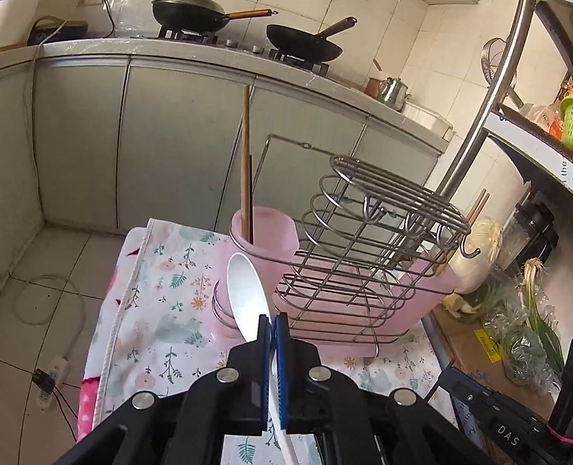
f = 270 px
Out of pixel (x=474, y=129) and pixel (x=395, y=66), the one further from the camera is pixel (x=395, y=66).
Pixel (x=80, y=87) appears at a camera distance of 0.58 metres.
Of pixel (x=156, y=217) and pixel (x=300, y=301), the lower depth value goes to pixel (x=300, y=301).
Measured point to point, pixel (x=311, y=189) and pixel (x=395, y=66) are 0.95 metres apart.
The vector from pixel (x=474, y=129) to pixel (x=80, y=87) has a length of 1.05 metres.
Pixel (x=384, y=65) sits 1.20 metres from the camera.
